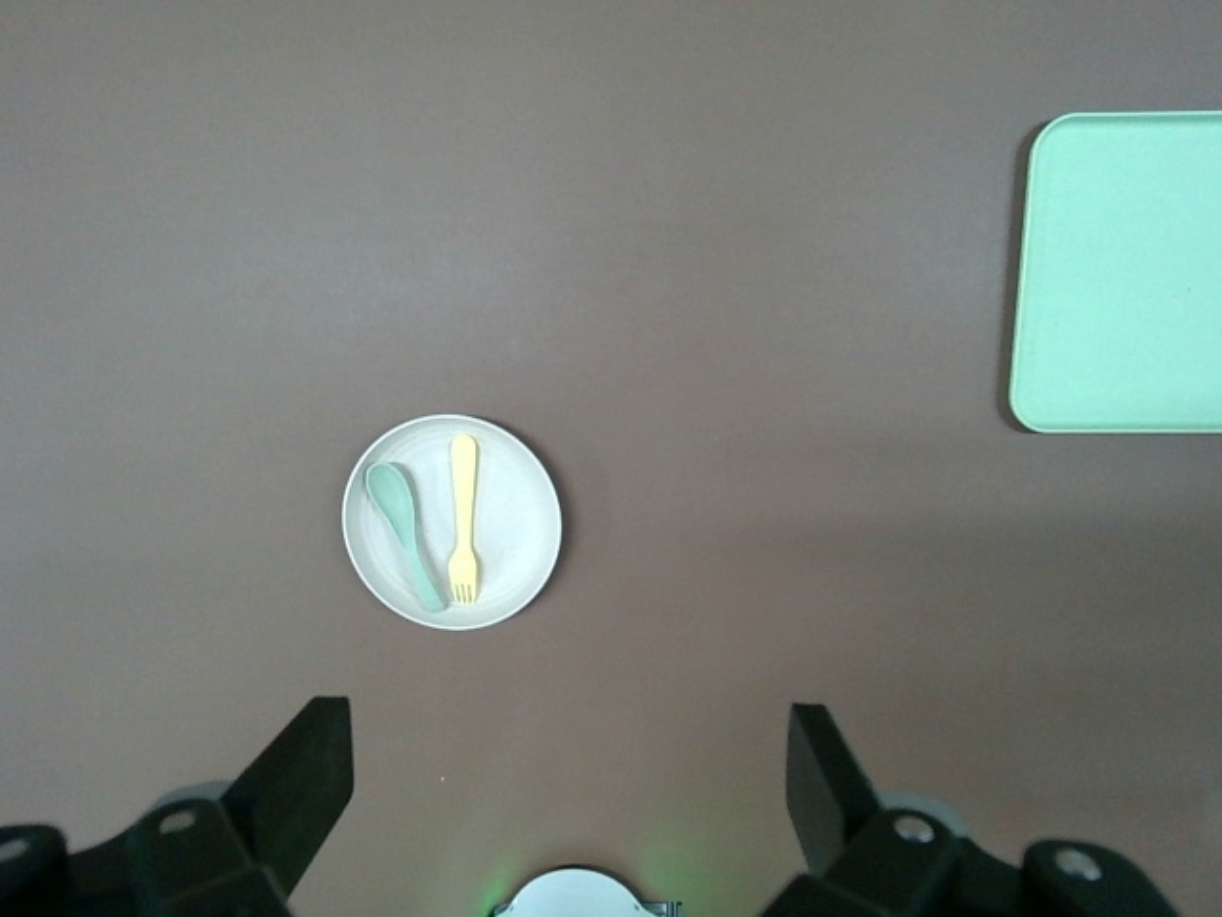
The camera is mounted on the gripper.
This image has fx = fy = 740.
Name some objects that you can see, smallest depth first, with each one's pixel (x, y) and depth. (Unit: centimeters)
mint green tray: [1119, 298], 62.6 cm
teal spoon: [388, 488], 67.4 cm
white plate: [518, 518], 68.1 cm
yellow fork: [463, 564], 68.5 cm

